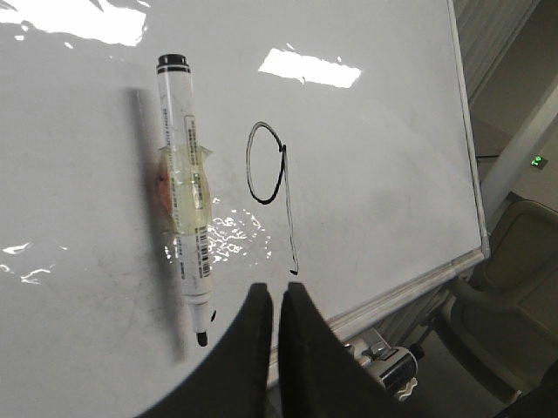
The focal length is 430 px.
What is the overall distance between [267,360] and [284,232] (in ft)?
0.679

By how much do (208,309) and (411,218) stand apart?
0.907 feet

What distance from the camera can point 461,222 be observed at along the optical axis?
56.1 centimetres

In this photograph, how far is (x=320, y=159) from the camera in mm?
326

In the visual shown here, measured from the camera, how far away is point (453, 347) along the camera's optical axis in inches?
57.01

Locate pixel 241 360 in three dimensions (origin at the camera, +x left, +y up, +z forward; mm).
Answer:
(7, -30, 77)

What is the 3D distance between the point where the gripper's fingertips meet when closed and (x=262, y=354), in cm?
3.7

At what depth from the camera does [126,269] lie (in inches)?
7.79

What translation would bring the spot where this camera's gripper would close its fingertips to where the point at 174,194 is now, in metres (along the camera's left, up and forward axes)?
(0.048, 0.032, 0.084)

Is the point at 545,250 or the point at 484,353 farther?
the point at 484,353

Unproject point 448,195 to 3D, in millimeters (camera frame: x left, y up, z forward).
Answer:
(-208, -5, 531)

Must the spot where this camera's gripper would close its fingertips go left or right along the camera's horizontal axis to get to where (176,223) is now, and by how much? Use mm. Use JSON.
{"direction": "left", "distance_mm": 48}

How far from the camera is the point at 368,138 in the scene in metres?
0.384

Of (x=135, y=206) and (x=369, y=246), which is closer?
(x=135, y=206)

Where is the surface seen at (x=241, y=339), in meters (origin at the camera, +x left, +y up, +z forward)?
(0.007, -0.029, 0.083)

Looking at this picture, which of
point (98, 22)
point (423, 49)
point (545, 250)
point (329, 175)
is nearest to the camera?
point (98, 22)

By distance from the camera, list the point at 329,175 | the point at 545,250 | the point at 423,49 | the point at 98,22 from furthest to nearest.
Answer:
the point at 545,250, the point at 423,49, the point at 329,175, the point at 98,22

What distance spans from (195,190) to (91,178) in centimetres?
4.5

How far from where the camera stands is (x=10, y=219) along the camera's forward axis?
0.543ft

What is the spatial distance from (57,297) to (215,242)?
8.5 cm

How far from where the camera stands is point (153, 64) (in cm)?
22.0

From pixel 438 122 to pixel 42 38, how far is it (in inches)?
17.48

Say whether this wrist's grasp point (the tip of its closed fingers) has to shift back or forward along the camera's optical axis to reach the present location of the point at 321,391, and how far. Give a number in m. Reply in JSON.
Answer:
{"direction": "back", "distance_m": 0.049}

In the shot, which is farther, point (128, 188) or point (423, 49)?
point (423, 49)

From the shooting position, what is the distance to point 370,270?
372mm

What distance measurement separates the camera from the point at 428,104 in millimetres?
496

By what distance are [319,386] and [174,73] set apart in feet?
0.541
